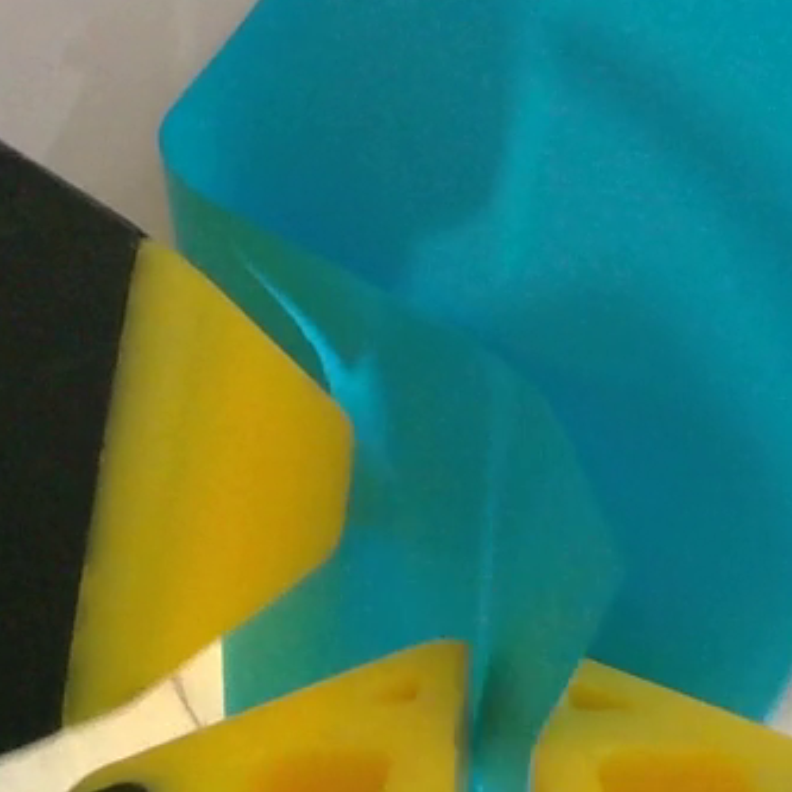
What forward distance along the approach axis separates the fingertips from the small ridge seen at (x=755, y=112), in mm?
31 mm
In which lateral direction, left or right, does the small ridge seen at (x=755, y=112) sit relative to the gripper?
right
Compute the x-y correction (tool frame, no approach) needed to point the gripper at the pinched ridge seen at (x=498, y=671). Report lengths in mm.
right: 0 mm, up: 5 mm
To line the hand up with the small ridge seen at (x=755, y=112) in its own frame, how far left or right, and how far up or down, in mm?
right: 27 mm, up: 51 mm
